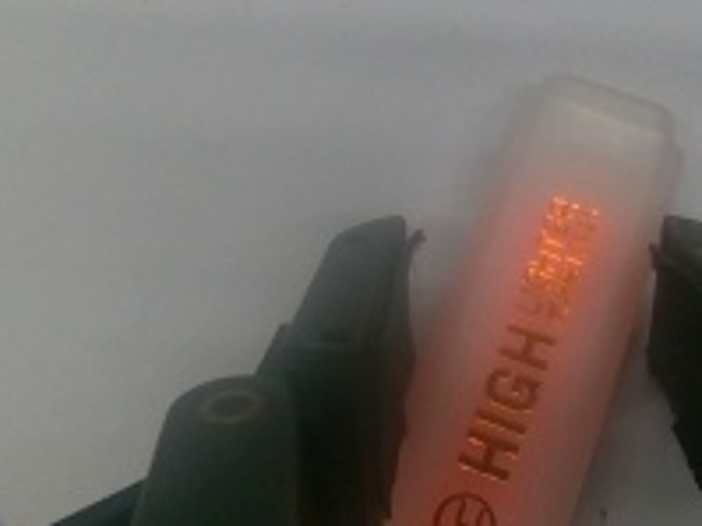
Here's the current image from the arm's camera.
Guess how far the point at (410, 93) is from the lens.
About 12.1 centimeters from the camera.
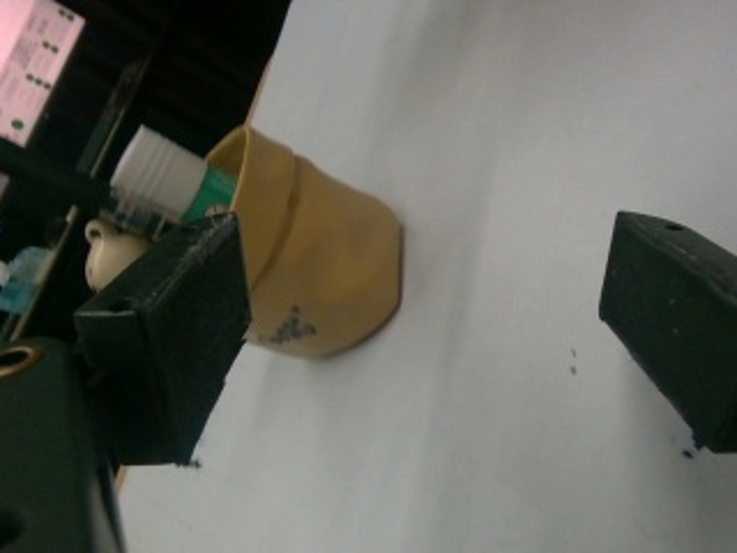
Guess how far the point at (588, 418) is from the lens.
About 12.4 centimeters from the camera.
